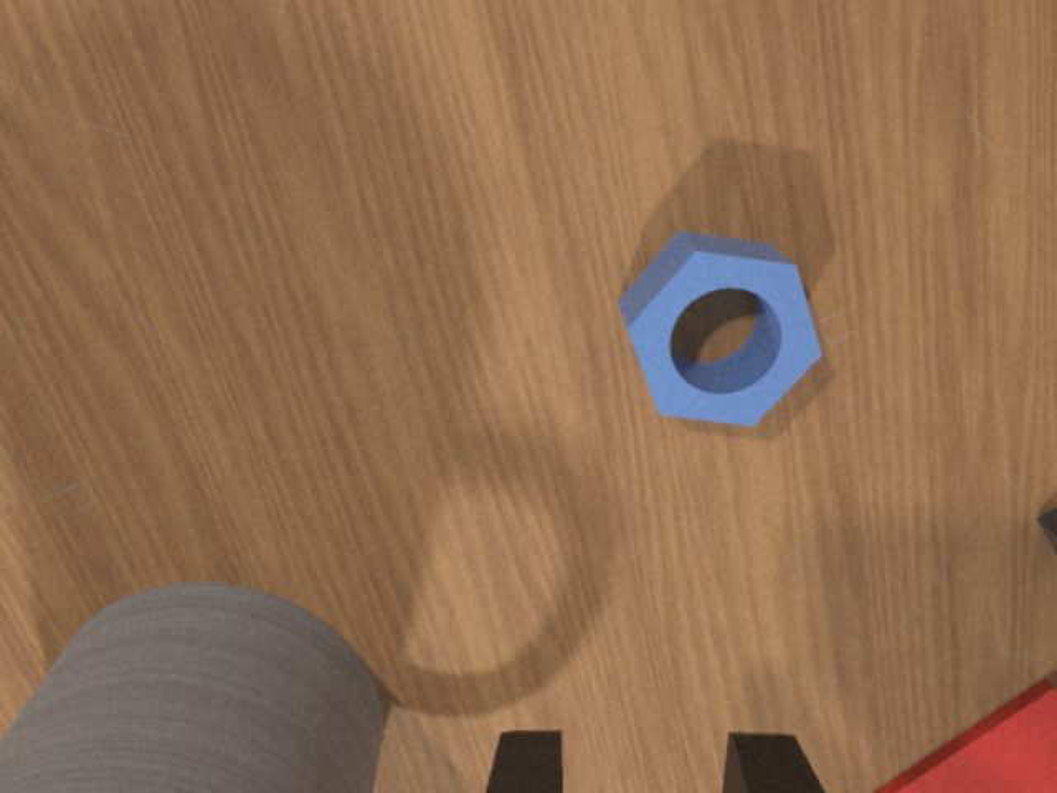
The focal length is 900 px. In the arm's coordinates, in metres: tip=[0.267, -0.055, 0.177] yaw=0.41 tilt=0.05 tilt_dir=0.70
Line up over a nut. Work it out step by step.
Nut: pixel (748, 367)
Going straight down, the gripper lands at: (574, 401)
Gap right in the picture ≈ 0.033 m
Gap up in the picture ≈ 0.011 m
Picture right, in the arm's axes = (cos(yaw), sin(yaw)) = (cos(0.41), sin(0.41)) = (0.917, 0.399)
Picture up, in the arm's axes = (-sin(yaw), cos(yaw)) = (-0.399, 0.917)
Move = gap right · picture right + gap up · picture up = 0.033 · (0.917, 0.399) + 0.011 · (-0.399, 0.917) = (0.026, 0.023) m
Goal = tip + move = (0.267, -0.055) + (0.026, 0.023) = (0.293, -0.032) m
Length of the move = √(0.026² + 0.023²) = 0.035 m
Already lined up (within 0.02 m)? 0.035 ≥ 0.02, so no
